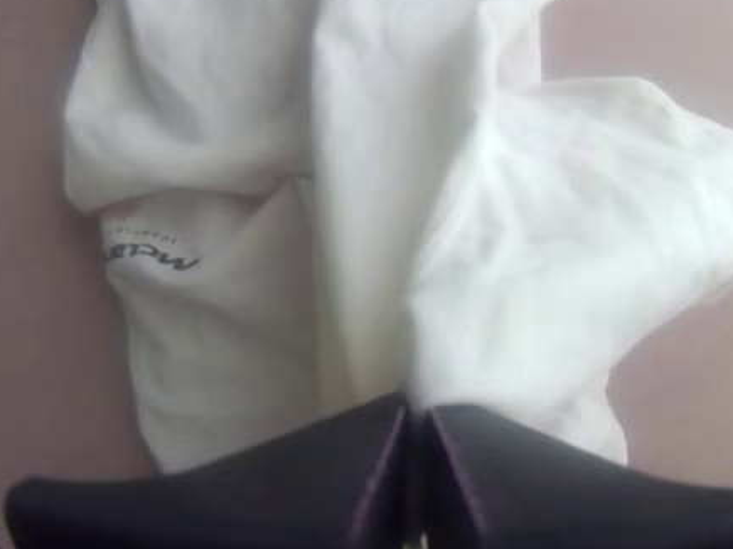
Is the distance from the camera to the spot at pixel 216,271 greater than the distance to the spot at pixel 107,7?
nope
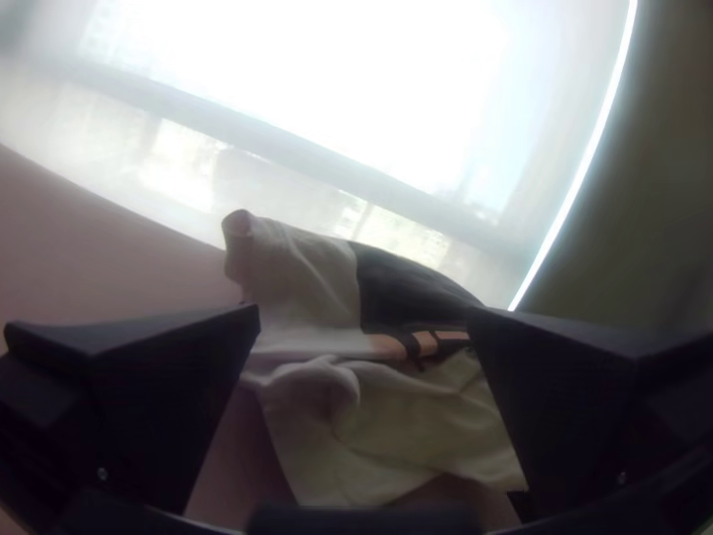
Is the distance from the camera to the spot at pixel 464,419 greater than the distance to the spot at pixel 575,438?
yep
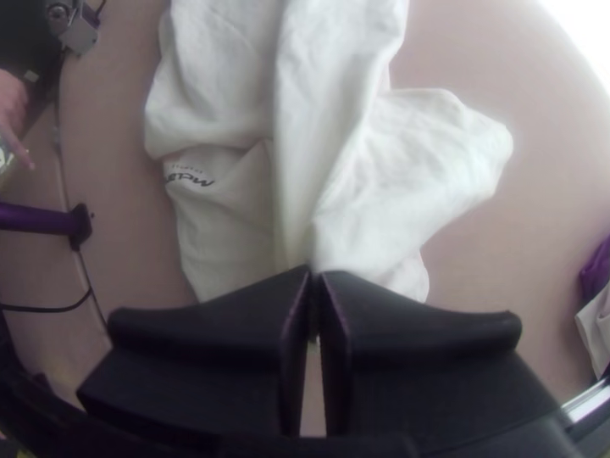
Is the distance from the camera to the spot at pixel 535,47 greater than the distance to the spot at pixel 78,97?
nope
